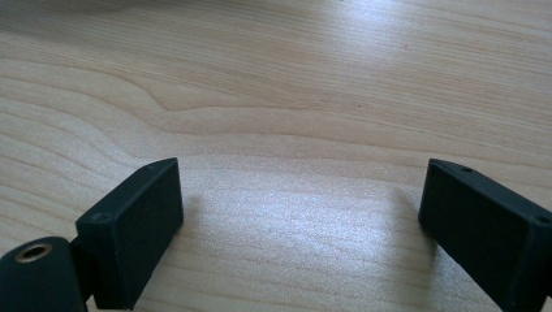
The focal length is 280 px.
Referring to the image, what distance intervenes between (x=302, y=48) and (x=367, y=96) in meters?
0.041

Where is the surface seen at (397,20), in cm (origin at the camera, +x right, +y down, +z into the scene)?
(6.6, -7.3, 15.1)

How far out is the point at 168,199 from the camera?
7.9 cm

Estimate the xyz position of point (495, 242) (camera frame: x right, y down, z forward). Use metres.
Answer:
(0.049, 0.019, 0.062)

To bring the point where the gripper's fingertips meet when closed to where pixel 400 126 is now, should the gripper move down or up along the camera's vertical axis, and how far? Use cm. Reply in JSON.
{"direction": "up", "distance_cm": 1.9}

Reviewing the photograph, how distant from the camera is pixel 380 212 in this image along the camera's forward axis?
0.332 feet

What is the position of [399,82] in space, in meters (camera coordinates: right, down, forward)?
(0.057, -0.034, 0.130)

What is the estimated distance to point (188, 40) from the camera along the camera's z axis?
0.144 metres

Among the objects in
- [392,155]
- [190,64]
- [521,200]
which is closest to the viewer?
[521,200]

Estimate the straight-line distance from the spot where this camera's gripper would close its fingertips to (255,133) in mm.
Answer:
24

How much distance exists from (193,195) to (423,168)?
0.291 feet

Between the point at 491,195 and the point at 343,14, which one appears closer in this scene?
the point at 491,195

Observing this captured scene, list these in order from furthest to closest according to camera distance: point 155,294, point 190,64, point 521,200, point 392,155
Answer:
point 190,64
point 392,155
point 155,294
point 521,200

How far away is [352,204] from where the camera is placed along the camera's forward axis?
0.103m

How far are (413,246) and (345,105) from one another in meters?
0.062

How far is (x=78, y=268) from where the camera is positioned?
0.187 ft

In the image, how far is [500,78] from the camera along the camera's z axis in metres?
0.131

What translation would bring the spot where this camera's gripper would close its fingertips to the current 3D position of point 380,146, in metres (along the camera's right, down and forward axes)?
(0.034, -0.010, 0.002)

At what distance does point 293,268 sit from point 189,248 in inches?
1.39

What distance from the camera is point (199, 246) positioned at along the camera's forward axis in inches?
3.76

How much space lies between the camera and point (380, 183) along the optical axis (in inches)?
4.19

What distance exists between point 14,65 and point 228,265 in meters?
0.143

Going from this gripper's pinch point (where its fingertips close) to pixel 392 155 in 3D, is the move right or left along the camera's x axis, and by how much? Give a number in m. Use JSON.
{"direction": "right", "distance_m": 0.038}

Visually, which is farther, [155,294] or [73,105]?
[73,105]

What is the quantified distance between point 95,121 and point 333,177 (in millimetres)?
103

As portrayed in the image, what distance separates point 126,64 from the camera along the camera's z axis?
0.447 feet

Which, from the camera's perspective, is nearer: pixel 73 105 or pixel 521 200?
pixel 521 200
